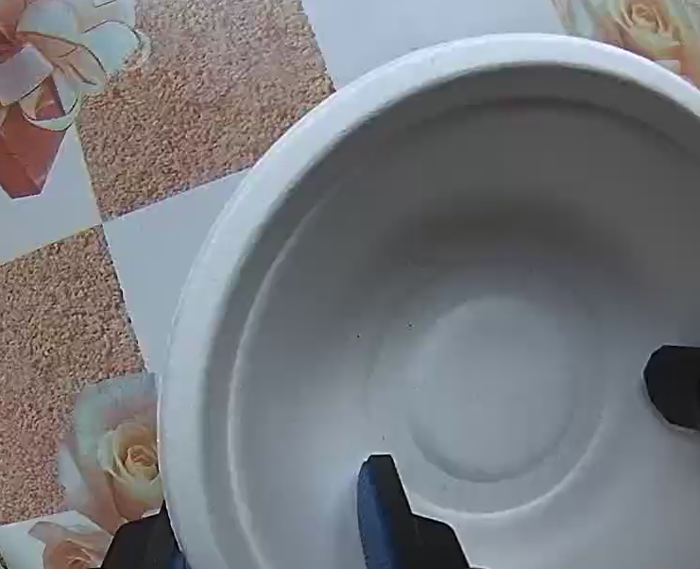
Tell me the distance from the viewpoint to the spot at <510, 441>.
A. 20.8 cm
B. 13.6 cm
B. 13.6 cm
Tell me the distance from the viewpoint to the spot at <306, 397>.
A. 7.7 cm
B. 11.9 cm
B. 11.9 cm
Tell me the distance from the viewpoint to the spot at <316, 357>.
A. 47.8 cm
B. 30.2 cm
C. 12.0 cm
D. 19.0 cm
C. 12.0 cm
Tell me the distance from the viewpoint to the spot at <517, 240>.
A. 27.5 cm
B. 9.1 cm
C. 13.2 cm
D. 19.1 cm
C. 13.2 cm
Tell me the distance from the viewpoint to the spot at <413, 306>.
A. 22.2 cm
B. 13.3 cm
B. 13.3 cm
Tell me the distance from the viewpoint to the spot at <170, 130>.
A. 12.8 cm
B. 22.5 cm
A. 12.8 cm
